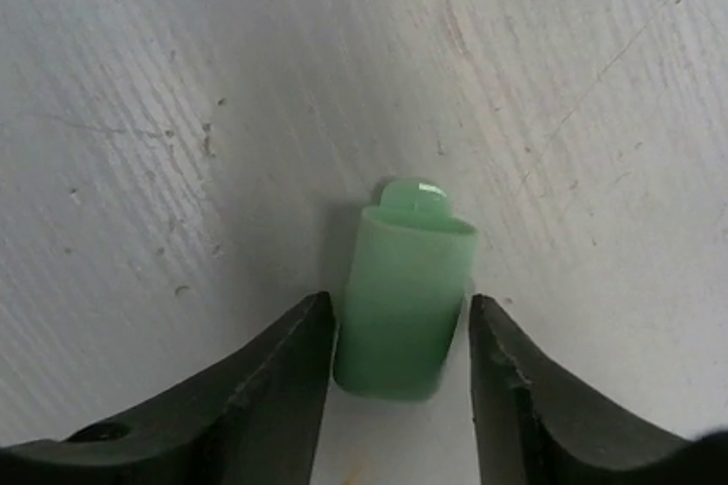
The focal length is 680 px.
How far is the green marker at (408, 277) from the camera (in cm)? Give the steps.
True size ≈ 4.8 cm
Edge pixels: (383, 398), (428, 182)
Apparent size = sqrt((428 - 383)^2 + (398 - 182)^2) = 221 px
Depth = focal length * true size / apparent size = 680 * 4.8 / 221 = 14.8 cm
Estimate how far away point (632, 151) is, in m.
0.148
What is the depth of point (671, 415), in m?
0.173
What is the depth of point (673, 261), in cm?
15.8
